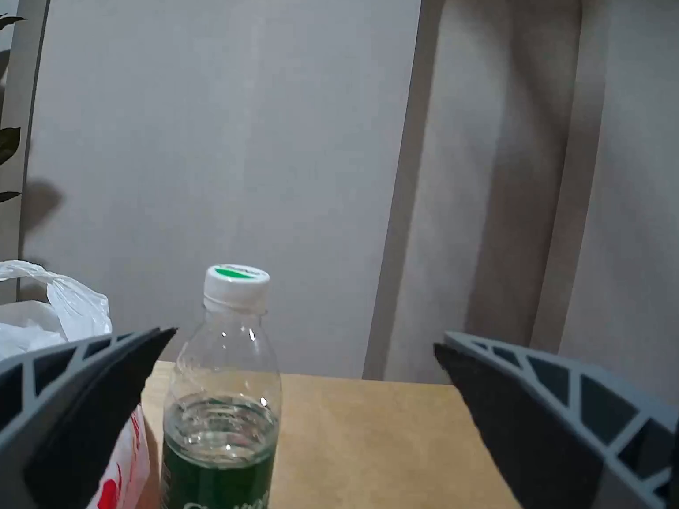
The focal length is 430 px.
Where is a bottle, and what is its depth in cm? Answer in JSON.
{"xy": [222, 398], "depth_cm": 19.9}
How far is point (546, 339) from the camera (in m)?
1.686
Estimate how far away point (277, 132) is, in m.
1.388
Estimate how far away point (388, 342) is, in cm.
172.3
